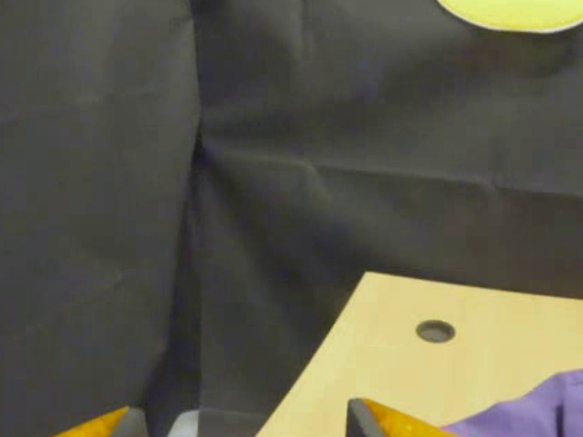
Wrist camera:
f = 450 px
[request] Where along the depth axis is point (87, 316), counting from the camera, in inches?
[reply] I'd say 33.9 inches.
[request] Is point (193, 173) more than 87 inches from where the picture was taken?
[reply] No.
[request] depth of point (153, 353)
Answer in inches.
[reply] It's 40.8 inches away.
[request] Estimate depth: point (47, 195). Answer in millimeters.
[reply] That's 757 millimeters.
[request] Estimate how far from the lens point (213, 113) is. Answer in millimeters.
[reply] Estimated at 1042 millimeters.
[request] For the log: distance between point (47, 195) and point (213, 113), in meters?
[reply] Close to 0.471 meters.
